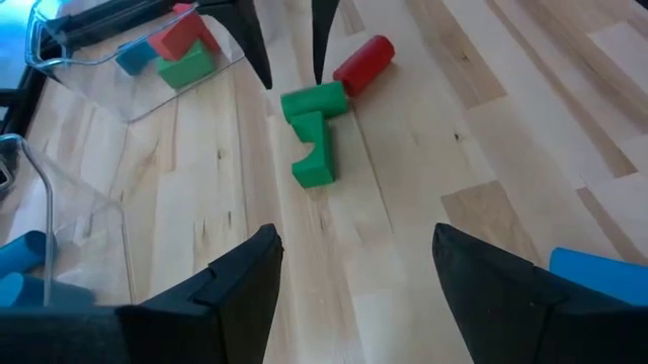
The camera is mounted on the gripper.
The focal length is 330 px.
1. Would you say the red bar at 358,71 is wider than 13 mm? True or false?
True.
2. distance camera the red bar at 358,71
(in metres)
0.32
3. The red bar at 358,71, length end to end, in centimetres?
7
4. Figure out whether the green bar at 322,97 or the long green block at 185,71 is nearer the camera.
green bar
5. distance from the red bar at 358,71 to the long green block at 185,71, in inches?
9
